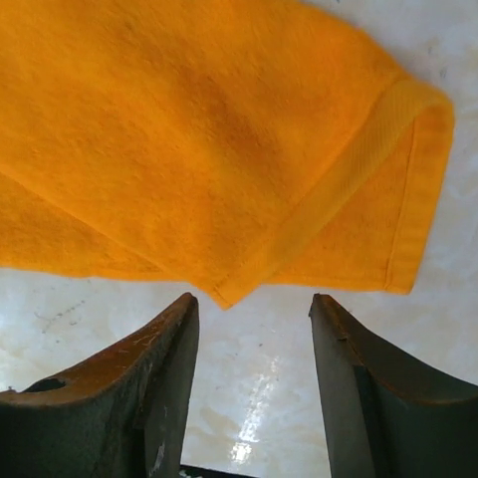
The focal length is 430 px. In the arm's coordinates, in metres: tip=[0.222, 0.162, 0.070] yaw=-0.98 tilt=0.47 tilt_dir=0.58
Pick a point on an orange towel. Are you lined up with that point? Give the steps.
Orange towel: at (143, 139)
Where the gripper would land: (258, 242)
Offset right in the image ~ -0.046 m
Offset up in the image ~ 0.046 m
Image right, in the arm's axes = (cos(yaw), sin(yaw)) = (cos(-0.98), sin(-0.98)) = (0.557, -0.830)
Image up, in the arm's axes = (-sin(yaw), cos(yaw)) = (0.830, 0.557)
Move = offset right * image right + offset up * image up = -0.046 * (0.557, -0.830) + 0.046 * (0.830, 0.557) = (0.013, 0.064) m
New position = tip + move = (0.222, 0.162) + (0.013, 0.064) = (0.235, 0.226) m
Distance to move = sqrt(0.013**2 + 0.064**2) = 0.065 m
Lined up (within 0.02 m)? 0.065 >= 0.02, so no
